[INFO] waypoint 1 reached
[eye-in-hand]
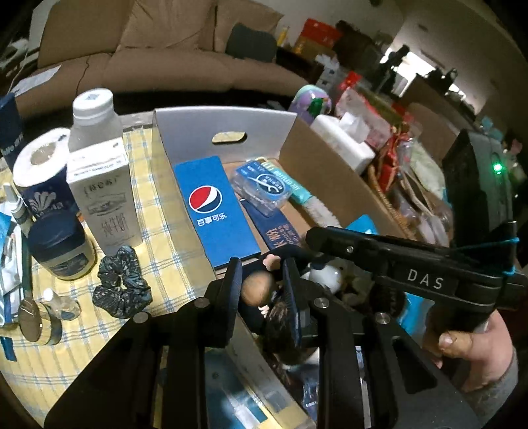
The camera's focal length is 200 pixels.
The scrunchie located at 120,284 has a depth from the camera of 17 cm.
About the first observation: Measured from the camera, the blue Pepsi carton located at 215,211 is 24 cm away.
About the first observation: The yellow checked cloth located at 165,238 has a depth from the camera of 23 cm.
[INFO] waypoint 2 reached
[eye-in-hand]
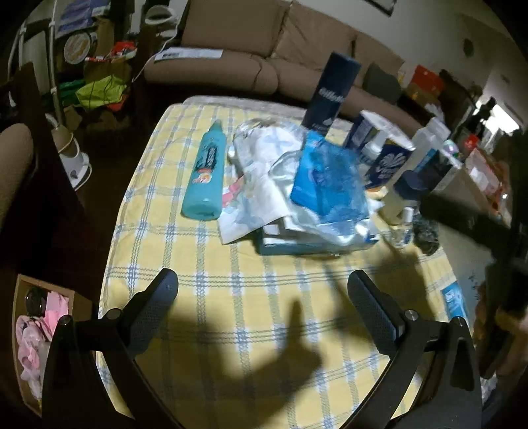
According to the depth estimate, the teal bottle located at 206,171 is 19 cm from the camera.
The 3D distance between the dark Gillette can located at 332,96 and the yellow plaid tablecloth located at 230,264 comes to 26 cm.
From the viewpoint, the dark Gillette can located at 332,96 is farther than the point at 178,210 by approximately 6 cm.
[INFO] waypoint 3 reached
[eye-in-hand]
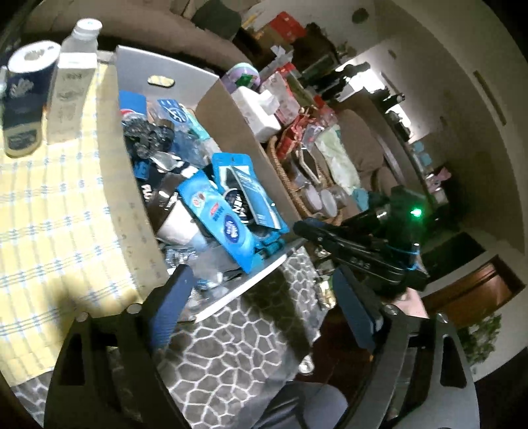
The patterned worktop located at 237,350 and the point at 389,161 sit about 203 cm from each other.
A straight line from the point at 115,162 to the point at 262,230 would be 22 cm long.
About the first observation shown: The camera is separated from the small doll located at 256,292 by 20 cm.
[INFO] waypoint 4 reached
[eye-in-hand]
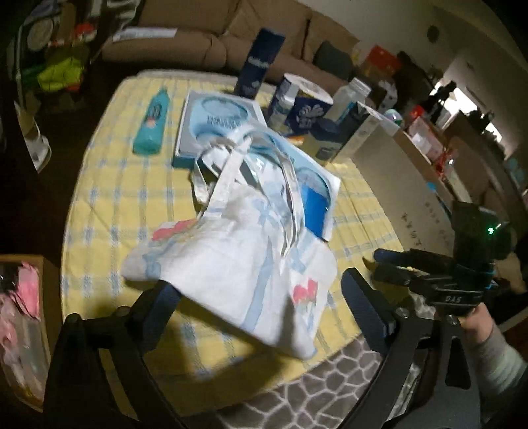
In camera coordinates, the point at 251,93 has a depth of 34 cm.
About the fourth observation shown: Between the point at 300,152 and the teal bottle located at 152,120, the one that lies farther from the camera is the point at 300,152.
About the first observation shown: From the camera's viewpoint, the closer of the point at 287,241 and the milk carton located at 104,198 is the milk carton located at 104,198.
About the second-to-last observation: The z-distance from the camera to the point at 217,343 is 24 cm.
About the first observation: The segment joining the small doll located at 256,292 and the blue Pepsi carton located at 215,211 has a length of 11 cm.
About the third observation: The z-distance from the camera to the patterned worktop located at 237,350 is 25 cm.
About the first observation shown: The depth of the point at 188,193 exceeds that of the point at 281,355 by 11 cm.
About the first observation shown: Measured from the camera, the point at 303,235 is 31 cm away.
